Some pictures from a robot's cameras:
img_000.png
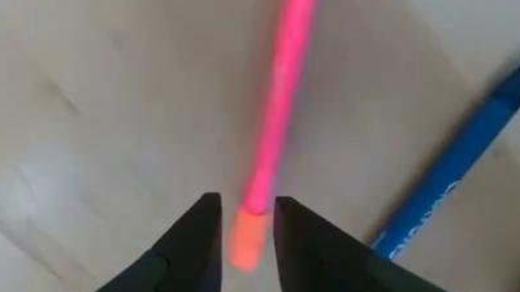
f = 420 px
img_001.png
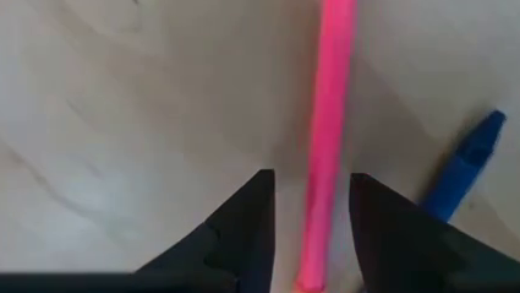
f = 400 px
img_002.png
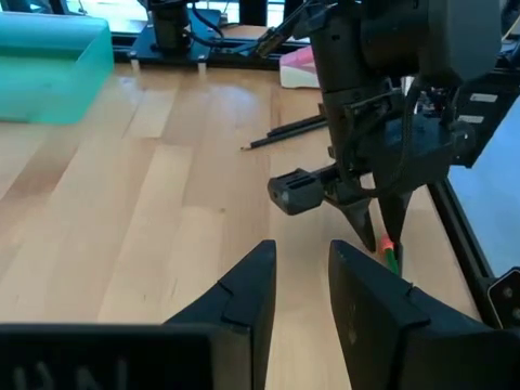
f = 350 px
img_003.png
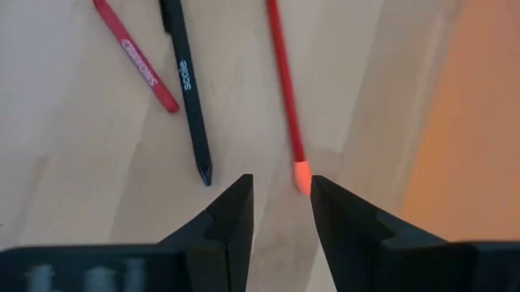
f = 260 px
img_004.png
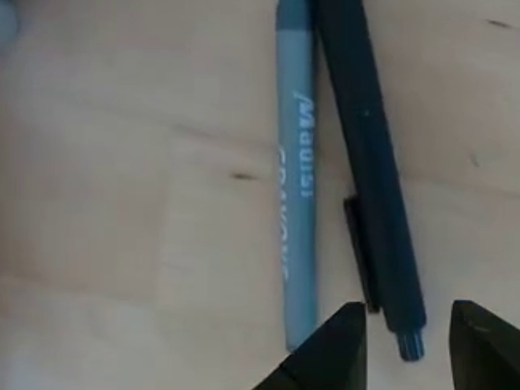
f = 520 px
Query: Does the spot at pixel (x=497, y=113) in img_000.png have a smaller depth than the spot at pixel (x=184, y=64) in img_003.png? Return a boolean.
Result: true
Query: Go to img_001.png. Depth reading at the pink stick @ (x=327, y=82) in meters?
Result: 0.096
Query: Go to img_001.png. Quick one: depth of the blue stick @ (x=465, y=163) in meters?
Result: 0.101
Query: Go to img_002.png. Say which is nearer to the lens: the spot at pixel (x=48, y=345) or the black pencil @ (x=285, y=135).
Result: spot at pixel (x=48, y=345)
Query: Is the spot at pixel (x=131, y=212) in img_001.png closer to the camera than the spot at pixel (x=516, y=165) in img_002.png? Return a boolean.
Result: true
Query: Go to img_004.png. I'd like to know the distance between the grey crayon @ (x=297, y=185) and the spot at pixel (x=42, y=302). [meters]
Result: 0.077
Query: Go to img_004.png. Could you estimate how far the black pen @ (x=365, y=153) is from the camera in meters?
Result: 0.112
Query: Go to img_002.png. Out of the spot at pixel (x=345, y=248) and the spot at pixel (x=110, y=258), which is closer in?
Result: spot at pixel (x=345, y=248)
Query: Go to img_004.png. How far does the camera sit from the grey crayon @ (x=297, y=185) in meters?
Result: 0.119
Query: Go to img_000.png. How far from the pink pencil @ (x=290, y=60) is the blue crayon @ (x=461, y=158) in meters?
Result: 0.056
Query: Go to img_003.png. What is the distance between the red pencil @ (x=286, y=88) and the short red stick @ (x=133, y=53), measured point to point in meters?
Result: 0.101
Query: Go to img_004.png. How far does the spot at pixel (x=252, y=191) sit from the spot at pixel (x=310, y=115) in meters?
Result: 0.023
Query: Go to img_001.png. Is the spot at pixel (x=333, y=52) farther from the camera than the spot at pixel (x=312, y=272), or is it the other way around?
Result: spot at pixel (x=312, y=272)
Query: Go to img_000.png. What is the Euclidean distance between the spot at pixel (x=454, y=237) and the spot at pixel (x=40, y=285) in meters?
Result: 0.154
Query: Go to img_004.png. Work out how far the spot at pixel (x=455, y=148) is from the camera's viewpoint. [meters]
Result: 0.112
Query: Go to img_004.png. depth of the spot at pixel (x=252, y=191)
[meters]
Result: 0.125
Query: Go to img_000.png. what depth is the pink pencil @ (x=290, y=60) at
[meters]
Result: 0.116
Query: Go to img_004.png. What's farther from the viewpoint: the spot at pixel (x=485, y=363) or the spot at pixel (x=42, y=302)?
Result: spot at pixel (x=42, y=302)
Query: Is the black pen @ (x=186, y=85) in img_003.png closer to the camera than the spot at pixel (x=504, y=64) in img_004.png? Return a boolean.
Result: false
